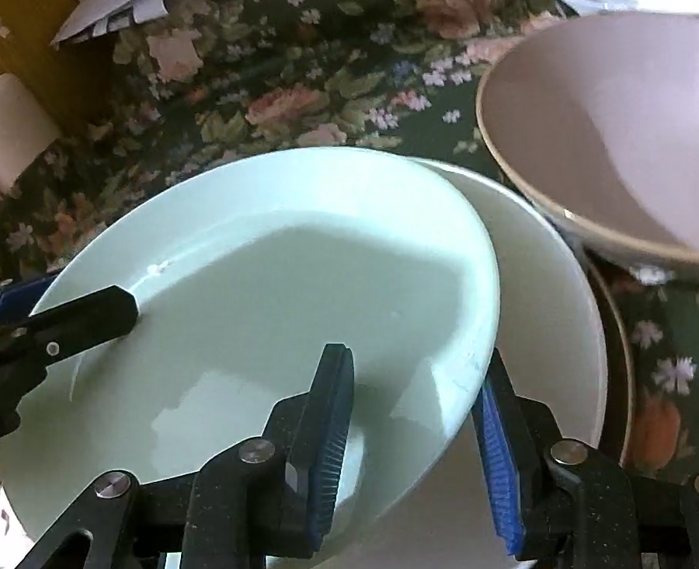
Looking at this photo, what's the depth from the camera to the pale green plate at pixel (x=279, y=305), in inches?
about 6.3 in

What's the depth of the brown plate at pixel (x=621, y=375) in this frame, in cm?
about 12.7 cm

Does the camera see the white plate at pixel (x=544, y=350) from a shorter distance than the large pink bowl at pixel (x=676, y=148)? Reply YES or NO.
YES

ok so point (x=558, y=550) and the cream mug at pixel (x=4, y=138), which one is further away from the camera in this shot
the cream mug at pixel (x=4, y=138)

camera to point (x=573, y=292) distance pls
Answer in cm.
about 14.0 cm

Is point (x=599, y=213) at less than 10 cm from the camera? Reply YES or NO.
NO

